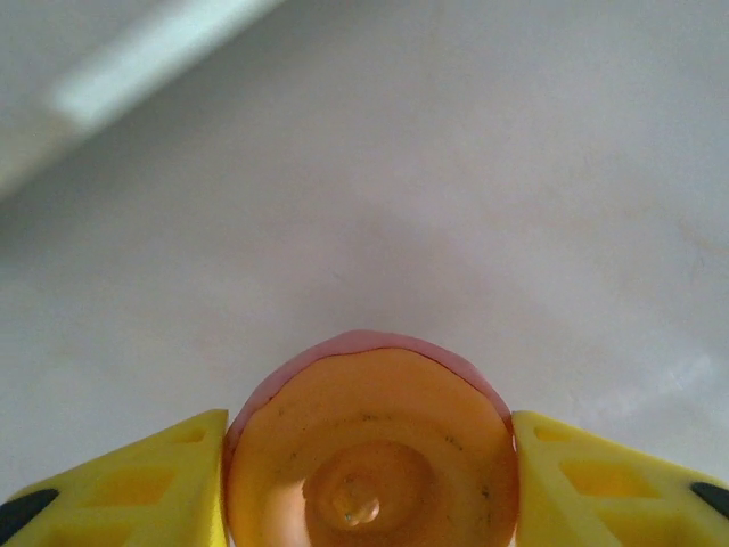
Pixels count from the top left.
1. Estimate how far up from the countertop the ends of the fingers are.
6.0 cm
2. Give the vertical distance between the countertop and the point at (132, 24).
6.5 cm
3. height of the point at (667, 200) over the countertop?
0.0 cm
